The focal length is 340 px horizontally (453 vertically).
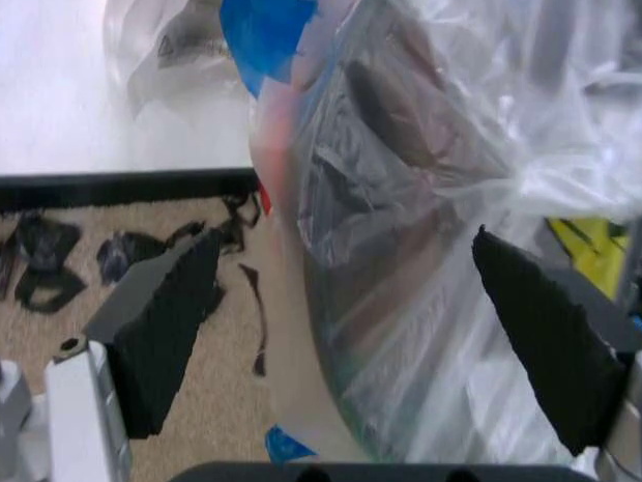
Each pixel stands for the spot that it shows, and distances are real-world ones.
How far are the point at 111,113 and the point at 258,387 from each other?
0.34 meters

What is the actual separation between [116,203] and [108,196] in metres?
0.02

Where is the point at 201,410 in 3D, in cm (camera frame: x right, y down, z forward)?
(-16.0, 17.0, 44.7)

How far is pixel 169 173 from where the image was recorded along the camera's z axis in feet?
1.70

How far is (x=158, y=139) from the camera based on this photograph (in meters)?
0.47

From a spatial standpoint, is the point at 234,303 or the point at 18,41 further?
the point at 234,303

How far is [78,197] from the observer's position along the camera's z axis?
470 millimetres

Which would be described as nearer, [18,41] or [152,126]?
[18,41]

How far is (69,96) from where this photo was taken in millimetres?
375

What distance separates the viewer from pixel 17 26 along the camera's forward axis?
12.26 inches

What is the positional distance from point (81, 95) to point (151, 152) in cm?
10.7

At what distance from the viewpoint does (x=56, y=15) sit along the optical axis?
0.32 m

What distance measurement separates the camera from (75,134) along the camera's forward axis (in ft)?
1.33

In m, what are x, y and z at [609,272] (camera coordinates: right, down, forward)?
(0.163, 0.013, 0.191)

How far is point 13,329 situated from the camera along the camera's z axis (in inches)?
15.44

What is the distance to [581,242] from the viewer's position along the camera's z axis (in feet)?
0.63

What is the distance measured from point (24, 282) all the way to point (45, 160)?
11.8cm

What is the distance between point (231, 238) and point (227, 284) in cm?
6.7

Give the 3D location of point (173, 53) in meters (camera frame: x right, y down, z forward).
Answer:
(-0.164, -0.157, 0.372)

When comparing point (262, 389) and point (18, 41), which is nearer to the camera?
point (18, 41)

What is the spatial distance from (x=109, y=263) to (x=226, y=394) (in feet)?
0.71
